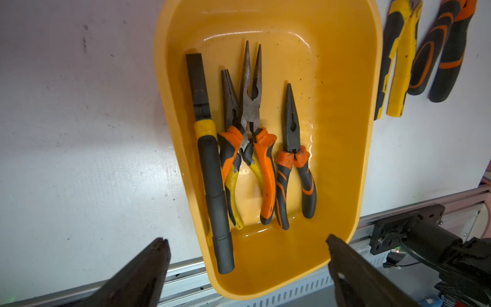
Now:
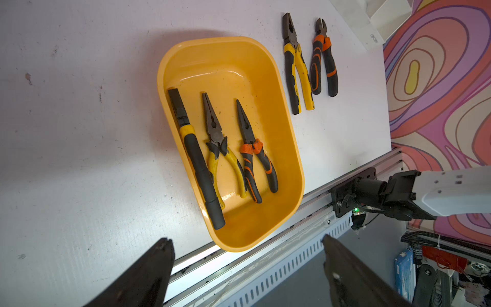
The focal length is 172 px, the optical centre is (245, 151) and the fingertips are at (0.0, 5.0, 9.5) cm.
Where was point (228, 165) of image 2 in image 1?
[252, 174]
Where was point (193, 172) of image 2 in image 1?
[203, 192]
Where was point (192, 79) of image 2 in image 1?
[228, 38]
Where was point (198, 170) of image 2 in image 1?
[211, 195]
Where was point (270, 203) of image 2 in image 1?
[297, 229]
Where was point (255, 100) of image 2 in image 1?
[317, 88]
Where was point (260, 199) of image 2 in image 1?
[287, 225]
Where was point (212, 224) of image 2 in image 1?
[215, 266]
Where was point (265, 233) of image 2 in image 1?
[282, 284]
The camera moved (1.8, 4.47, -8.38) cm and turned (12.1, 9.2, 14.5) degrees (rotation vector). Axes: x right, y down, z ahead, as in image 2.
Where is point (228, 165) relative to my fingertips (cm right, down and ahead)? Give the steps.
In image 1: (252, 174)
Lens distortion: small
Without the rotation = (252, 174) rotated by (-12.1, -9.2, -14.5) degrees = (235, 213)
Parallax in y = 213 - 165 = 48 px
Pixels from centre = 213 - 151 = 62 px
Depth = (focal length * move down - pixels from centre * move ahead) / parallax = (172 * 4.47 - 62 * (-8.38)) / 48 = (768.84 - (-519.56)) / 48 = 1288.4 / 48 = 26.8 cm
Right of the camera = (x - centre x) * depth / focal length = (228 - 245) * 26.8 / 172 = -2.6 cm
Down from the camera = (y - centre y) * depth / focal length = (165 - 151) * 26.8 / 172 = 2.2 cm
Offset = (right, down, depth) - fingertips = (-2.6, 2.2, 26.8) - (0.0, 5.0, 9.5) = (-2.6, -2.8, 17.3) cm
Would closing now pinch that exact spot? no
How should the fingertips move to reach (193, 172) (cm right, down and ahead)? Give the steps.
In image 1: (203, 192)
Lens distortion: small
Without the rotation = (203, 192) rotated by (-12.1, -9.2, -14.5) degrees = (186, 251)
Parallax in y = 251 - 172 = 79 px
Pixels from centre = 251 - 151 = 100 px
Depth = (focal length * move down - pixels from centre * move ahead) / parallax = (172 * 4.47 - 100 * (-8.38)) / 79 = (768.84 - (-838)) / 79 = 1606.84 / 79 = 20.3 cm
Right of the camera ≈ -6.2 cm
Down from the camera ≈ 2.3 cm
Offset = (right, down, depth) - fingertips = (-6.2, 2.3, 20.3) - (0.0, 5.0, 9.5) = (-6.2, -2.7, 10.8) cm
Would closing now pinch that exact spot? no
